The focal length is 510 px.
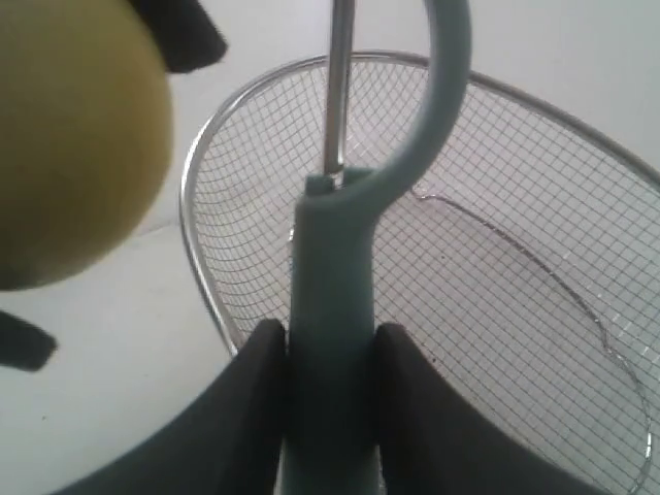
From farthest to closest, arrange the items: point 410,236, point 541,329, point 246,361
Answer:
point 410,236 > point 541,329 > point 246,361

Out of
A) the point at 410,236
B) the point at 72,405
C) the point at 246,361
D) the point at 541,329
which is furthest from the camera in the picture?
the point at 410,236

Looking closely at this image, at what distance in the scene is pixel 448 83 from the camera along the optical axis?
11.1cm

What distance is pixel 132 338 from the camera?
262mm

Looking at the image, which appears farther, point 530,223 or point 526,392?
point 530,223

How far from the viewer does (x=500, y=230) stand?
30.0 cm

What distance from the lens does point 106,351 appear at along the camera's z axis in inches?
10.16

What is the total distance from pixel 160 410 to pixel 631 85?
38.1 cm

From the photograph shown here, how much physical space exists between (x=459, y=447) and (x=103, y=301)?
0.244m

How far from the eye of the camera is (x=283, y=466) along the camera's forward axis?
0.104 metres

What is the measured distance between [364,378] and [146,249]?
21.6cm

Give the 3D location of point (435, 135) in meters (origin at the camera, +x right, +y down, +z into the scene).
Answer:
(0.023, -0.020, 0.111)

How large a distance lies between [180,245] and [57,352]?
80mm

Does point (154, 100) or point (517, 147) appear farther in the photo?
point (517, 147)

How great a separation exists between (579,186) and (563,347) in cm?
8.6

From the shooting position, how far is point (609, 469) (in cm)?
23.7

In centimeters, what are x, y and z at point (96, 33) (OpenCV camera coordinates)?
(-4.0, -3.3, 8.8)

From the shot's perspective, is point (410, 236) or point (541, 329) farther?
point (410, 236)

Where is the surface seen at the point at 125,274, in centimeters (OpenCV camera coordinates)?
(-11.1, 2.7, 28.0)

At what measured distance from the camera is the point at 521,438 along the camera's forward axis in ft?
0.797

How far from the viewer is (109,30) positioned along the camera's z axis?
90 mm

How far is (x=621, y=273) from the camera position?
273 mm

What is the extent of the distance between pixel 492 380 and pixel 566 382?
0.037 m
